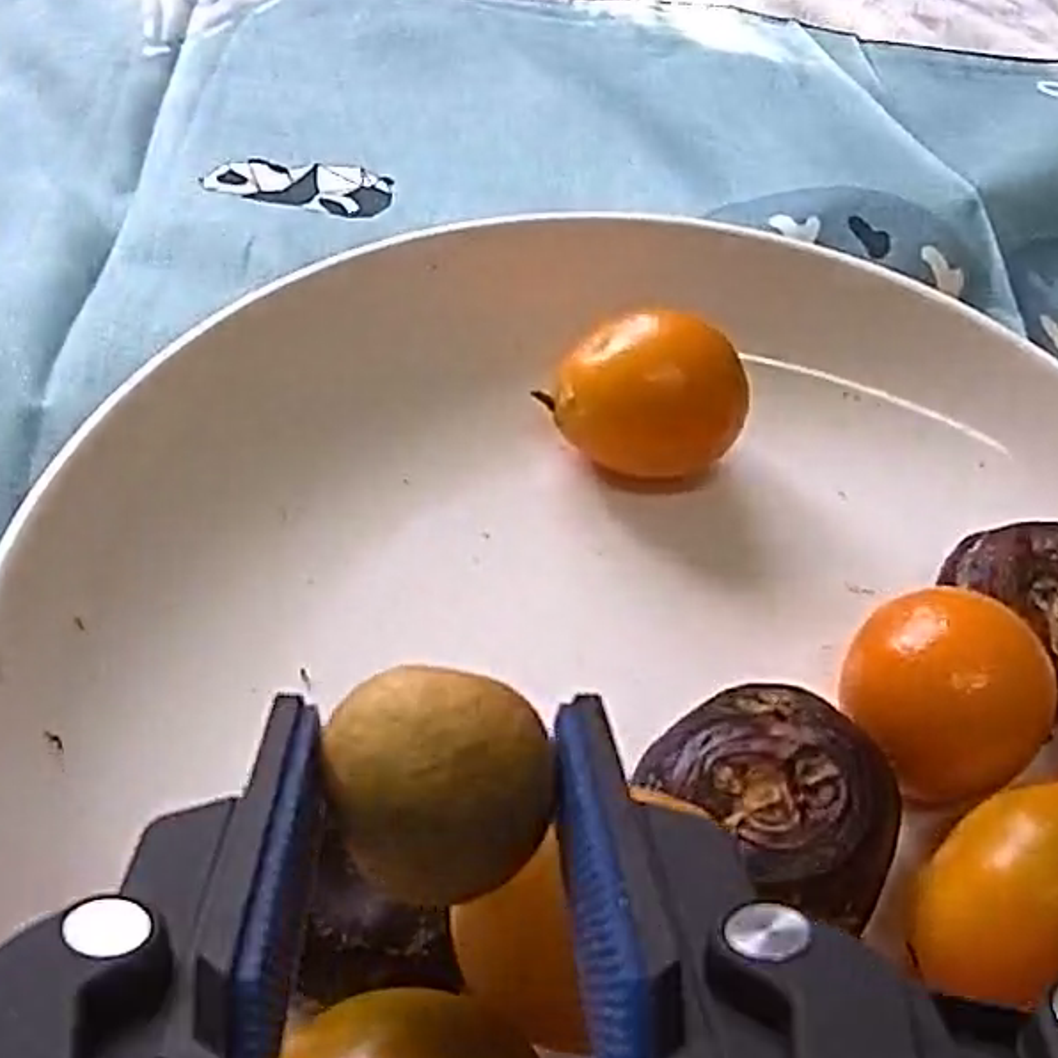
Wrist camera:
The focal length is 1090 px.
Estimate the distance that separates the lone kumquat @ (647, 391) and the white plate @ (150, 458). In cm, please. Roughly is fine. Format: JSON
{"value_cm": 9}

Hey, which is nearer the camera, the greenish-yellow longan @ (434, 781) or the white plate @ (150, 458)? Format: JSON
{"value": "greenish-yellow longan"}

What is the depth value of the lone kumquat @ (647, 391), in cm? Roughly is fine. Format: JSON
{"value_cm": 21}

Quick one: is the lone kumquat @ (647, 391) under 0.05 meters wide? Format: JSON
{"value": true}

